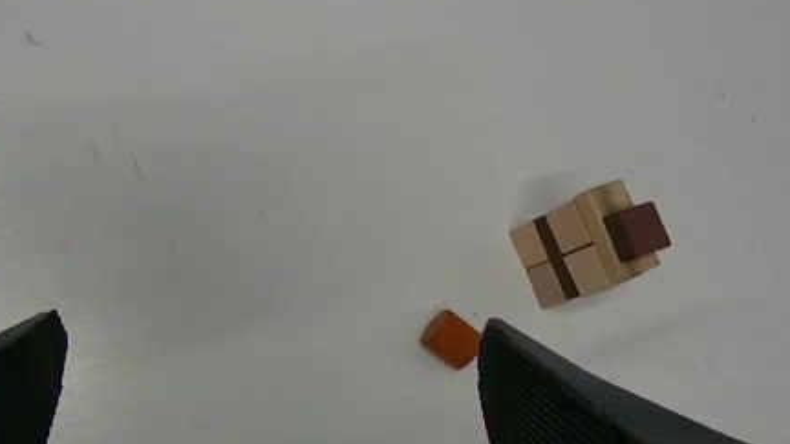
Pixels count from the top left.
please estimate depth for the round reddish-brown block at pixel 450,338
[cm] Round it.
Around 46 centimetres.
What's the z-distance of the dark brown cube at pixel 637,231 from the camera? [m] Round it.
Around 0.43 metres.
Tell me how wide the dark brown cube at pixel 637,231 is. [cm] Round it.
Around 3 centimetres.
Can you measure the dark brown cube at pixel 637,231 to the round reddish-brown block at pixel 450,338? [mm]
Around 130 millimetres.
